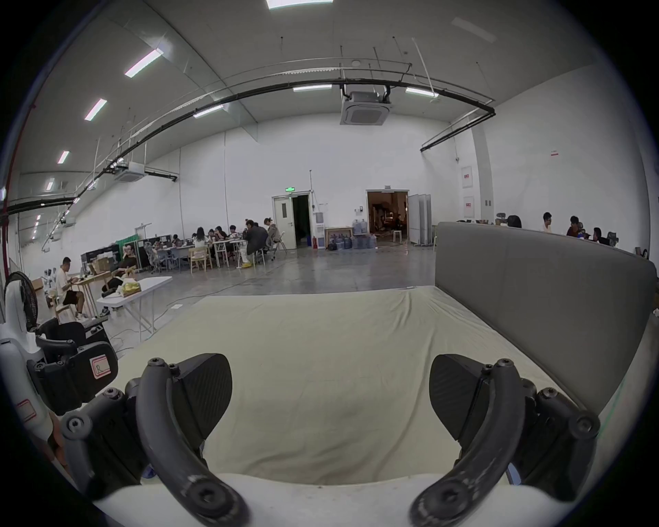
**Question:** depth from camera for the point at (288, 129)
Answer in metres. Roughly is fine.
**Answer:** ~6.15 metres

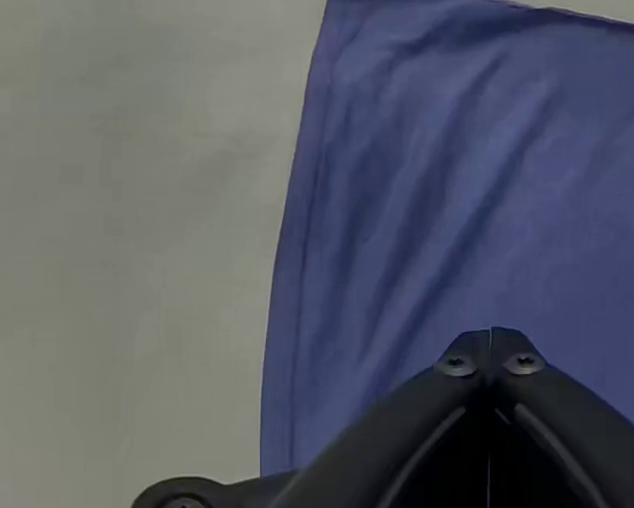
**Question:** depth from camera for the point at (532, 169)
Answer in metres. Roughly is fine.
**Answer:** ~0.26 metres

